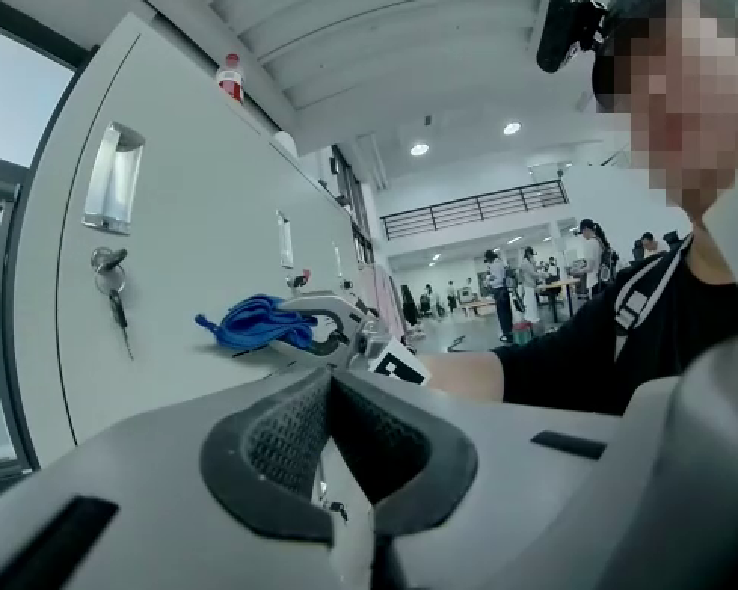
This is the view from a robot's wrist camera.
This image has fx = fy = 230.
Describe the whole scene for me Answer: A gripper's dark textured jaws are in the foreground, next to light grey cabinet doors with metal handles and keys in the locks. Another gripper holds a bunched blue cloth against a door, and a person in a black top with a blurred face is on the right. Behind them is a large white hall with people standing at tables and a balcony with a dark railing.
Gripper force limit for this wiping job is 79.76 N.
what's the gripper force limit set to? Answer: 79.76 N
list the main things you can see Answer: cabinet doors, keys, blue cloth, grippers, bottle, people, railing
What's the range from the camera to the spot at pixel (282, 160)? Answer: I'd estimate 403 millimeters.
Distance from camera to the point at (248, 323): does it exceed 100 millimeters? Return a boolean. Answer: true
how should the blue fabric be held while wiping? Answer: Pinch a thick fold firmly, press lightly
